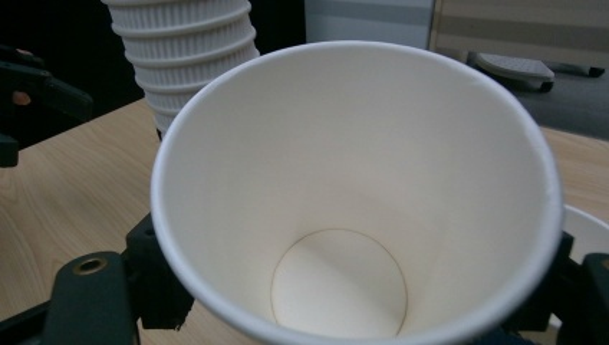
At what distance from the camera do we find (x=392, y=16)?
1444mm

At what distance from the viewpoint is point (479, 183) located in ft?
0.25

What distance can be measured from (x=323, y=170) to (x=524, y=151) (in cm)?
5.7

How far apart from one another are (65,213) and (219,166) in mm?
361

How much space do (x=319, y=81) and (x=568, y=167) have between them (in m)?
0.37

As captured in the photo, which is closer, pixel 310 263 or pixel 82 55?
pixel 310 263

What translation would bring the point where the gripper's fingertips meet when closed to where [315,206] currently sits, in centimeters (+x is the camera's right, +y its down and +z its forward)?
(-0.5, 0.6, 0.3)

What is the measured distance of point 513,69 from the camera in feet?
5.40

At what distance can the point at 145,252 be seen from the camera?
2.50 inches

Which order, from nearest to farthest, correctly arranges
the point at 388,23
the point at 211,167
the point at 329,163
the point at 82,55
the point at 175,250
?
the point at 175,250
the point at 211,167
the point at 329,163
the point at 82,55
the point at 388,23

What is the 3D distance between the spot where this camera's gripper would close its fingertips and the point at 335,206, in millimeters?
8

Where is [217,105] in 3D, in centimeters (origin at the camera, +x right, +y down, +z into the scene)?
(-2.2, -1.7, 7.9)

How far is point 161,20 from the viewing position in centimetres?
15.1

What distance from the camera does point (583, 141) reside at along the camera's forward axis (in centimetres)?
36.3

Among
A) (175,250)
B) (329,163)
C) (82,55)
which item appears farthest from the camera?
(82,55)

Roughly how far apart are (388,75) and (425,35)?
153.2cm

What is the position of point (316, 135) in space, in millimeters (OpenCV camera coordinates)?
(4, -11, 97)

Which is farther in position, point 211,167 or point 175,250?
point 211,167

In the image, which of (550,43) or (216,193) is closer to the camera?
(216,193)

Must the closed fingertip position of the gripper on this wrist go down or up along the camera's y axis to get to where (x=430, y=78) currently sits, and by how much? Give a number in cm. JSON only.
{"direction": "up", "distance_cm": 3.0}

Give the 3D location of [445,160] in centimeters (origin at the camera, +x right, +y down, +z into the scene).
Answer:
(3.8, -0.3, 8.4)

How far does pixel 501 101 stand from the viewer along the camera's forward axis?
69mm

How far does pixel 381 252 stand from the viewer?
0.12 metres

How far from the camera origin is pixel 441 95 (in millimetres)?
79

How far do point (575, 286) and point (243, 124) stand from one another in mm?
82

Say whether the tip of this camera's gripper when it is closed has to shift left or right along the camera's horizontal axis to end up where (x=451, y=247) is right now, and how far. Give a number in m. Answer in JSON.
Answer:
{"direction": "right", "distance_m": 0.031}

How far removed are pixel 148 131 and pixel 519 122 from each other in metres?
0.50
